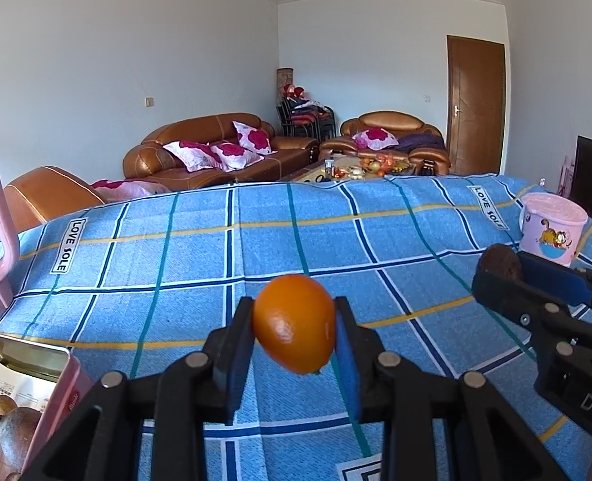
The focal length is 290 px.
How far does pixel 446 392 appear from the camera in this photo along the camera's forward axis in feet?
0.217

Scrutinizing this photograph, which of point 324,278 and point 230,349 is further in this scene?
point 324,278

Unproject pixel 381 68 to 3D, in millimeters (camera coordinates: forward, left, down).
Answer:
(3451, -1230, -2452)

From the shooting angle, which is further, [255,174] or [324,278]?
[255,174]

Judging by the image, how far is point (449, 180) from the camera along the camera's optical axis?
41.3 centimetres

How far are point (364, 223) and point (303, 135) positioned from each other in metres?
3.661

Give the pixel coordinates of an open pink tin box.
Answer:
(57,406)

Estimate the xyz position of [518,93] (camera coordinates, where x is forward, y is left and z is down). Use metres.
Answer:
(2.621, -3.036, -1.962)

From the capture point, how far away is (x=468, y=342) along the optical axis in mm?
195

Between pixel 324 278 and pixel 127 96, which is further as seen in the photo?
pixel 127 96

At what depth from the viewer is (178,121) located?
2461 mm

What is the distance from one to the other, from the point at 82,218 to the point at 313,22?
4.604 meters

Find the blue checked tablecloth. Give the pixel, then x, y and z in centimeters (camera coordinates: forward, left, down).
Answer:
[207, 268], at (29.3, 9.3, 3.0)

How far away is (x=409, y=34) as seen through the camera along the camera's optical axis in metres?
3.065

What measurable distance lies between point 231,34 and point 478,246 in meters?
3.834

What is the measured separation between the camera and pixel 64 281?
263 mm

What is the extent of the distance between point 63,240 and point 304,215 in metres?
0.339

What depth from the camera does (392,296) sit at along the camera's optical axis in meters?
0.258

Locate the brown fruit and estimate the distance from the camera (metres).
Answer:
(502, 261), 0.121 metres

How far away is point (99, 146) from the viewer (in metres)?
1.885
